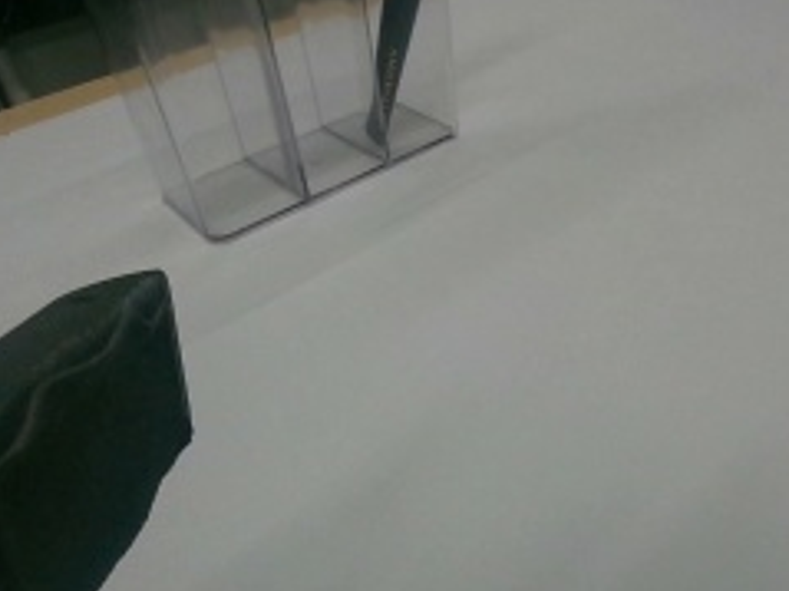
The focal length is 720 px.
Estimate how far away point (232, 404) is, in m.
0.22
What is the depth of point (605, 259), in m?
0.26
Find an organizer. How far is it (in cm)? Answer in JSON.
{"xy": [275, 34], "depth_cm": 25.6}
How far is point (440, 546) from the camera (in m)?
0.17
